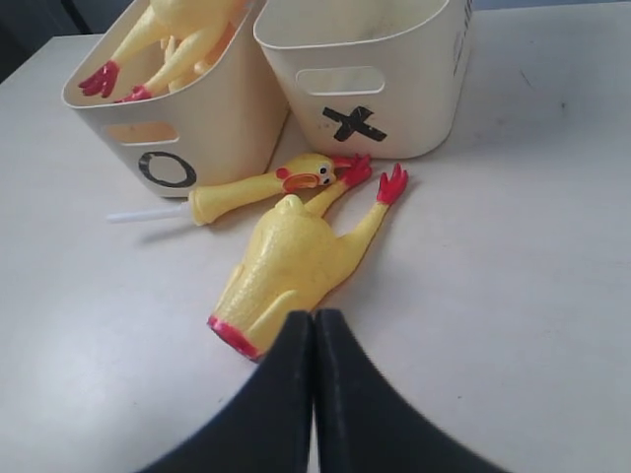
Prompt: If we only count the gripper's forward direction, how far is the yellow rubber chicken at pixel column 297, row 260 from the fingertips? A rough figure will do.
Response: roughly 9 inches

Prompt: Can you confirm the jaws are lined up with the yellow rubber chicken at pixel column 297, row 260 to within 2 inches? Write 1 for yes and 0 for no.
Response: 0

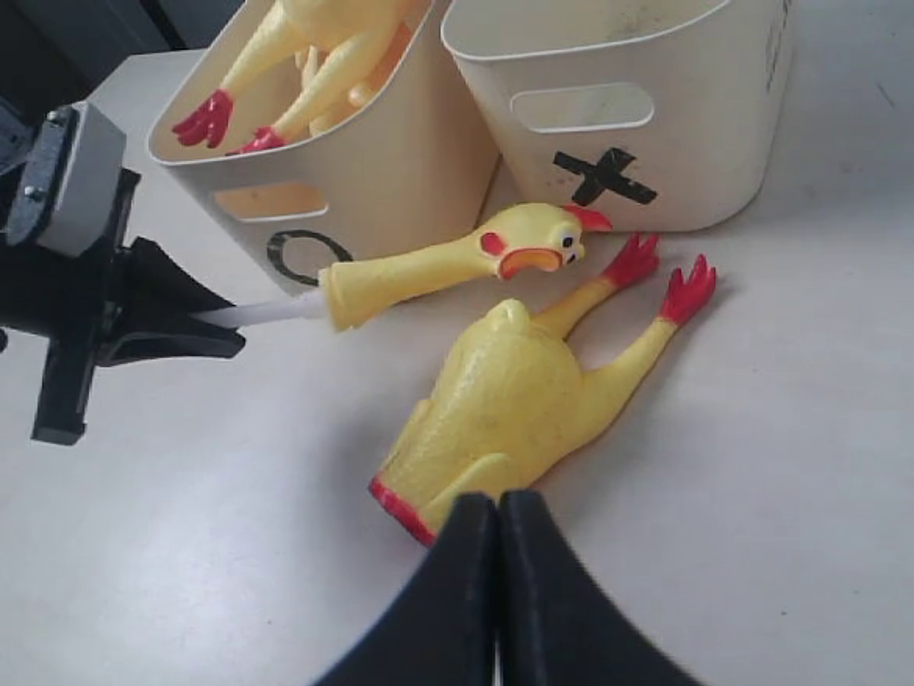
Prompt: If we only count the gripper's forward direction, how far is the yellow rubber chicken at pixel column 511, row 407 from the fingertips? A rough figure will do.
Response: roughly 9 inches

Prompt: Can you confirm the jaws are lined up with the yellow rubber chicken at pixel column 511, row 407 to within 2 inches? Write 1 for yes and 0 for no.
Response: 0

